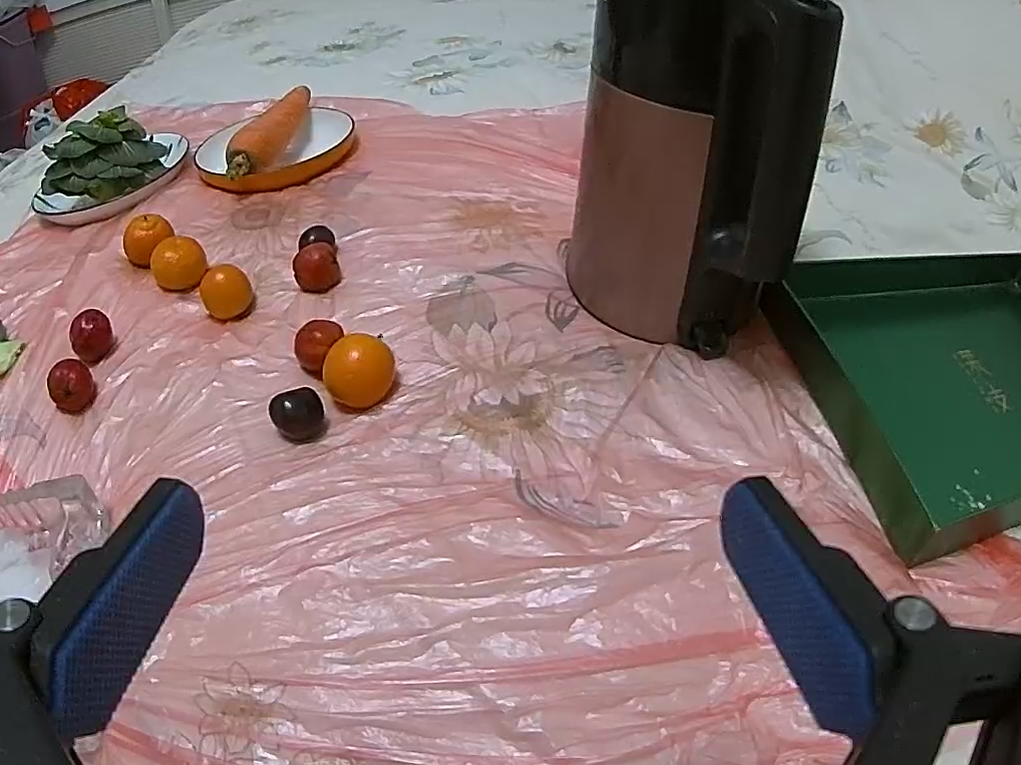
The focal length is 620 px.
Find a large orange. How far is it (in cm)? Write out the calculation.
Pixel: (359, 364)
Opposite edges: (358, 334), (358, 408)
Size in pixels = 408 - 334 = 74 px
Real size ~ 4.0 cm
Distance = focal length * real size / size in pixels = 620 * 4.0 / 74 = 33.5 cm
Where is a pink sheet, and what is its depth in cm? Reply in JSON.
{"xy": [470, 618], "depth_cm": 22.3}
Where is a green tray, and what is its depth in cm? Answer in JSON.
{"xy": [972, 391], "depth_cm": 30.0}
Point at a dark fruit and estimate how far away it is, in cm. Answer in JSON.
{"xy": [298, 418], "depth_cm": 30.9}
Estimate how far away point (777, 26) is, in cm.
22.0
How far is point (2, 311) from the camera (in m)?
0.409
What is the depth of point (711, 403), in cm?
32.1
